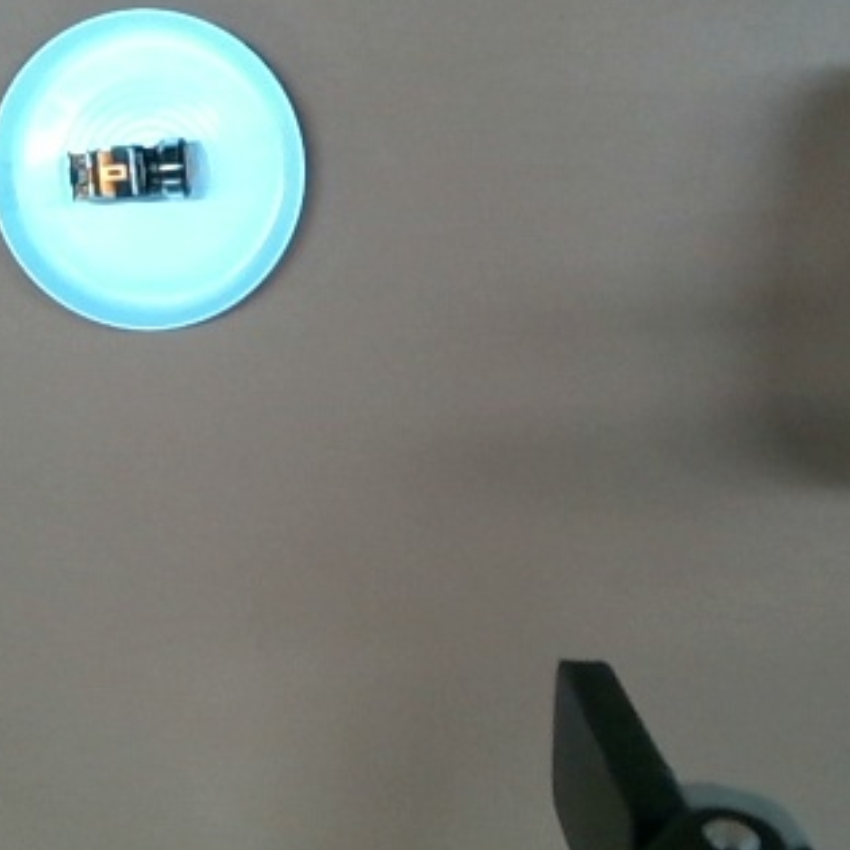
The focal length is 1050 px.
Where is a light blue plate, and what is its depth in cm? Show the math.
Pixel: (138, 74)
Edges: (147, 9), (147, 327)
Size in the image = 327 - 9 = 318 px
True size ≈ 18.5 cm
Distance = focal length * true size / size in the image = 1050 * 18.5 / 318 = 61.1 cm
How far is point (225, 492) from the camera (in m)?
0.65
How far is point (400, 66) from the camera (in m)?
0.61
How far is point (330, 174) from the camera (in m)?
0.62
